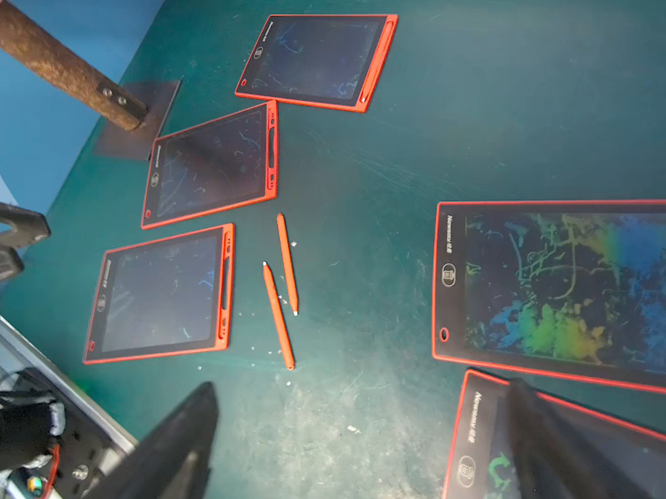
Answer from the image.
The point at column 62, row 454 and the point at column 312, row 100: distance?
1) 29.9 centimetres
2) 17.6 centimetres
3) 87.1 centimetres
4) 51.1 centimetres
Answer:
4
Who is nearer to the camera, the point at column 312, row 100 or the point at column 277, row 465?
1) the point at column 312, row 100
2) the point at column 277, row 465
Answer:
2
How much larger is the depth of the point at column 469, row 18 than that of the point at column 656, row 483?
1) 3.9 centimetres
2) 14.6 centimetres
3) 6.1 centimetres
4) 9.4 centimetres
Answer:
2
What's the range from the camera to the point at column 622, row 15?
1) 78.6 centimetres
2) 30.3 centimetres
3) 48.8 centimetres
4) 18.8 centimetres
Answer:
2
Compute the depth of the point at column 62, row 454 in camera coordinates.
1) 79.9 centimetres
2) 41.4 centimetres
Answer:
2
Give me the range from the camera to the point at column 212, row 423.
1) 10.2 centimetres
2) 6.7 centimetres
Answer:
1
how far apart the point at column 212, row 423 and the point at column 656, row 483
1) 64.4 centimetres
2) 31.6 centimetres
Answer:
2
